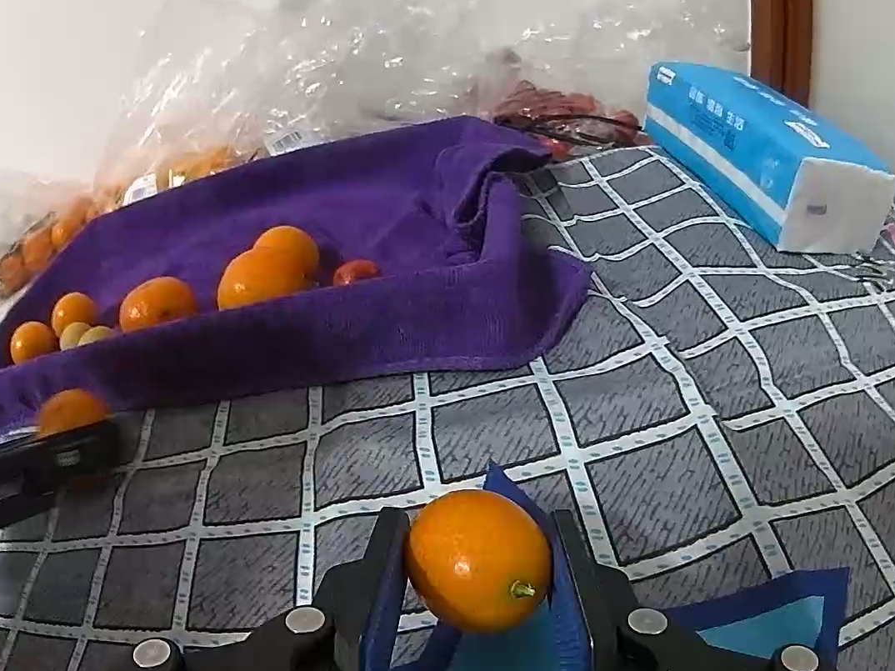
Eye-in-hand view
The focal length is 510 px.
Q1. Where would you grab the blue tissue pack, its left or right side, to pull it out toward the nearest side edge of the image?
A1. right

Q2. From the camera's view, a person staring at the small oval orange fruit @ 480,560 hears 'look at the mandarin @ 72,409'. Which way do they turn, right or left?
A2. left

Q3. From the camera's view, a person staring at the small oval orange fruit @ 480,560 hears 'look at the blue tissue pack'. Which way do they turn, right or left?
A3. right

Q4. Reading the image from its top edge downward, does the blue tissue pack come before the mandarin @ 72,409?
A4. yes

Q5. Is it correct to say that the blue tissue pack sits nearer to the camera than the small oval orange fruit @ 480,560?
A5. no

